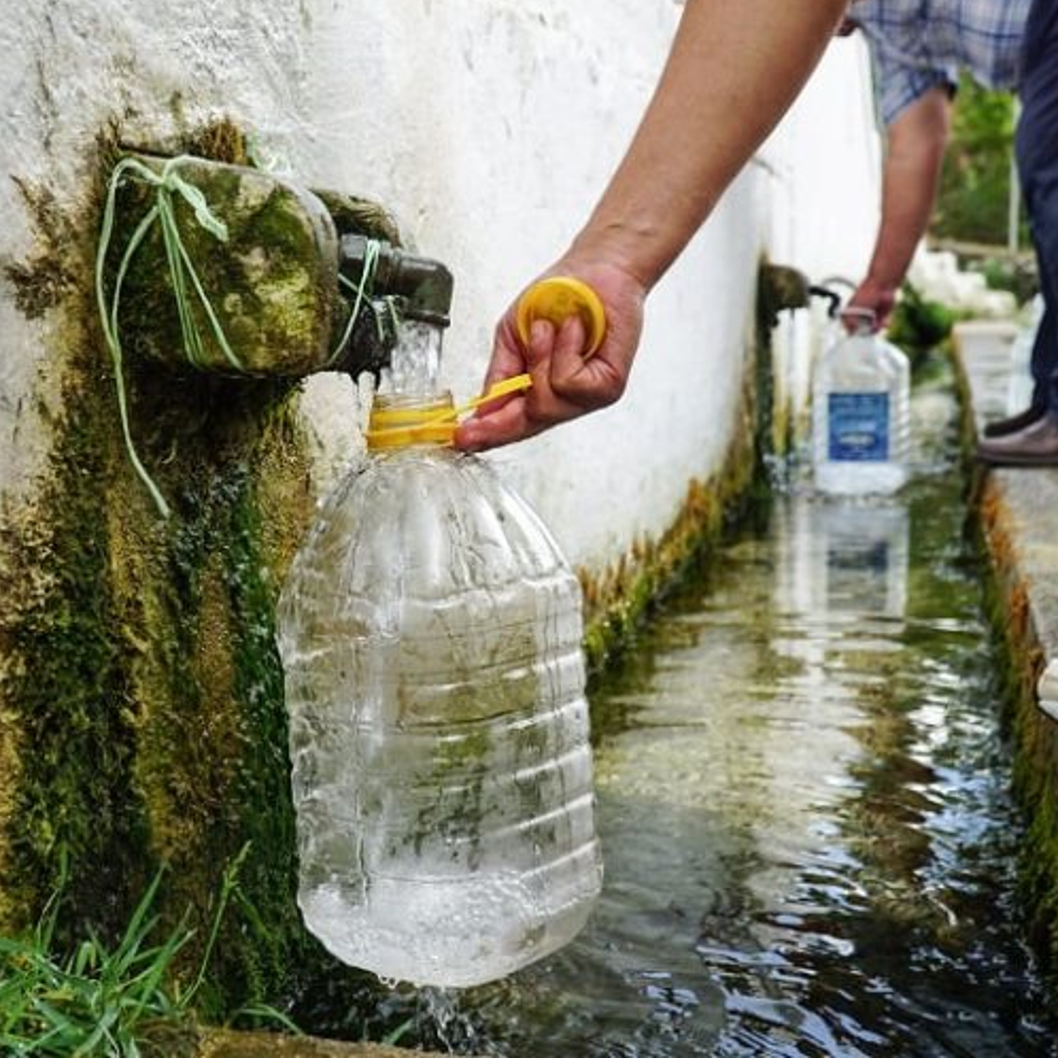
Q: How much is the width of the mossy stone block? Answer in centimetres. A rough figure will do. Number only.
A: 13
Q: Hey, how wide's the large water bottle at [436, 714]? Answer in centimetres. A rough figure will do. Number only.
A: 18
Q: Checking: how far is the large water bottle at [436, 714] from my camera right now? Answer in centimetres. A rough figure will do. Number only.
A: 134
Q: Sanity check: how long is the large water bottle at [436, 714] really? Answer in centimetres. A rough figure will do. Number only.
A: 35
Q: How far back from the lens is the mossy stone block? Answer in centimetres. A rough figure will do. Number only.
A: 122
